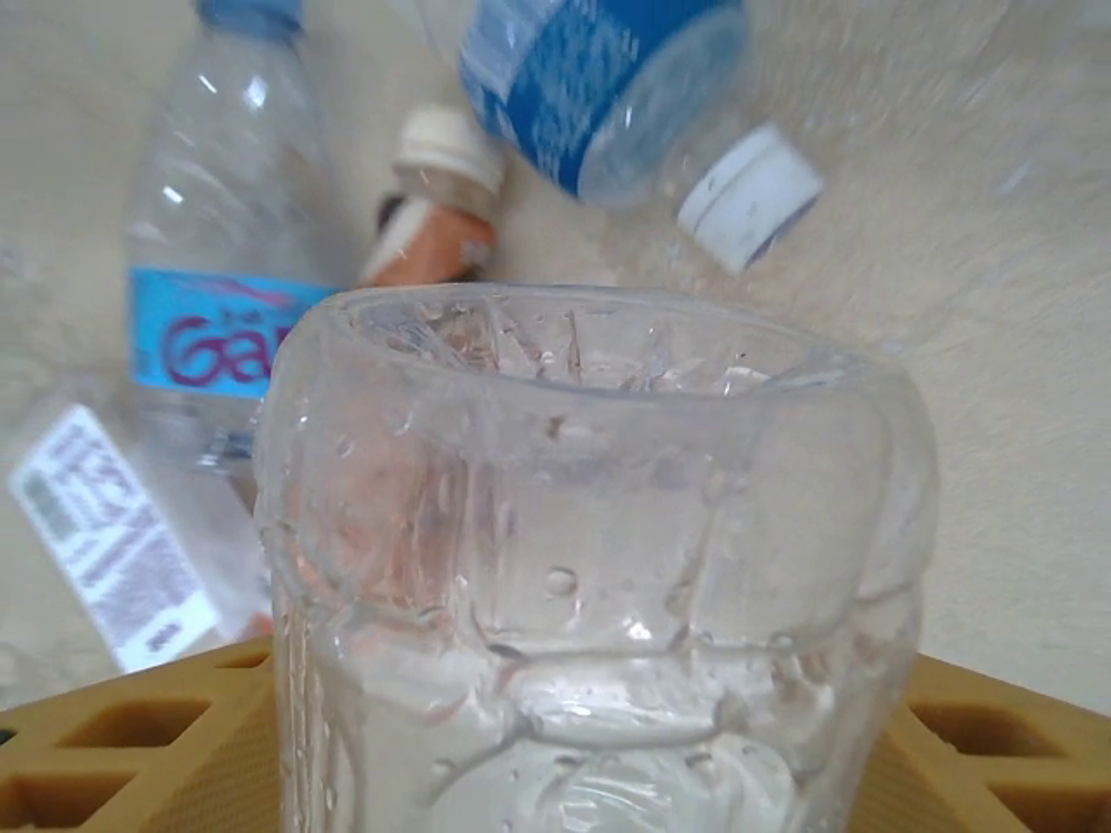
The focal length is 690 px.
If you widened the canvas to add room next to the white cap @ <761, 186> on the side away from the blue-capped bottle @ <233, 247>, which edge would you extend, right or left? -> right
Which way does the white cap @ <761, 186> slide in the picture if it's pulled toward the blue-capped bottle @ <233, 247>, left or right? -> left
